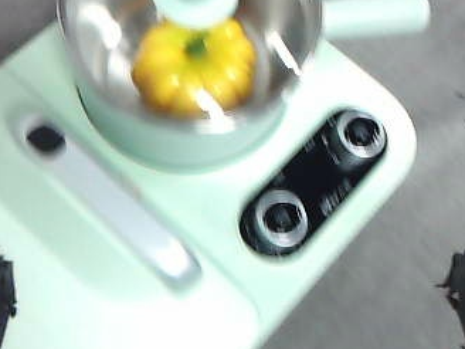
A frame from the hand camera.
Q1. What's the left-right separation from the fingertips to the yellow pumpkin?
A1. 3.2 centimetres left

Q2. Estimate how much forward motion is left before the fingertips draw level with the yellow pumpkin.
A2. Approx. 28.1 centimetres

